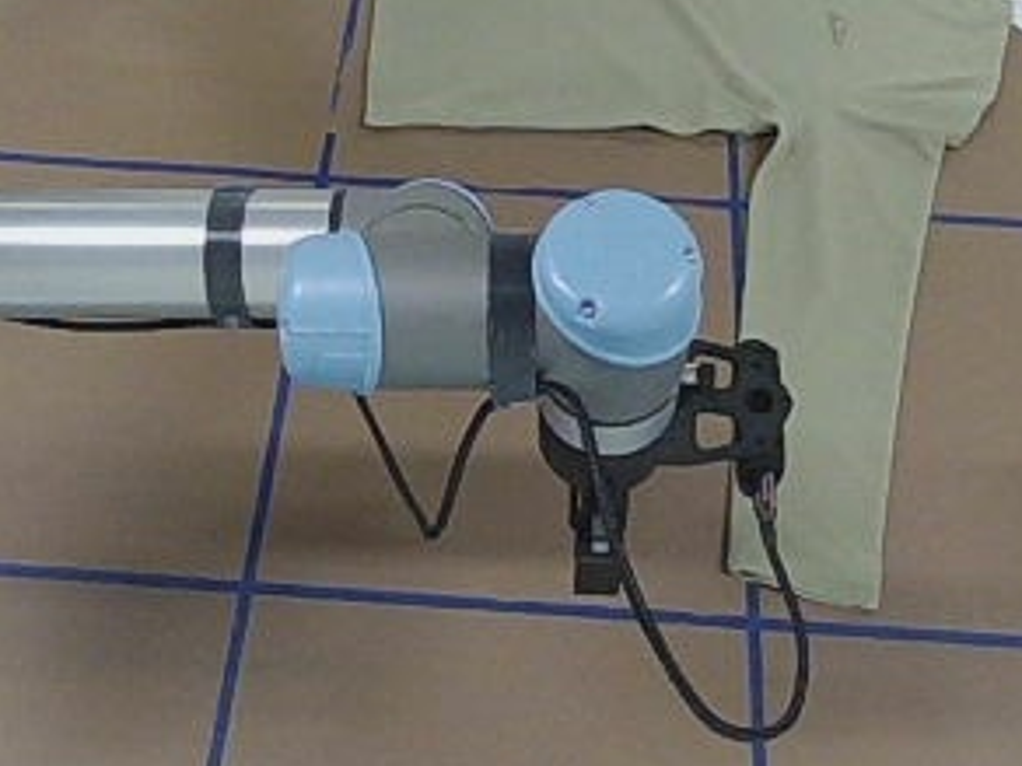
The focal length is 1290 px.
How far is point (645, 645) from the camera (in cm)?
99.4
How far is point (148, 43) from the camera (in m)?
1.353
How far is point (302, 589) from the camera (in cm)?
102.3
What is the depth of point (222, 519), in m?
1.055
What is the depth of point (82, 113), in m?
1.298
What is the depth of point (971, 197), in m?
1.243
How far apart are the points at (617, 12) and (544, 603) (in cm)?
64.0
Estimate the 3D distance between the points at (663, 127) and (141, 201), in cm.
67.3
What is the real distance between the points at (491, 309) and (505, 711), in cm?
50.4
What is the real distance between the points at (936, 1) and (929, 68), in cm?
10.3
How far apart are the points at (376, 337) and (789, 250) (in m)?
0.704
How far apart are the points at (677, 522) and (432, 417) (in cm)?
22.3
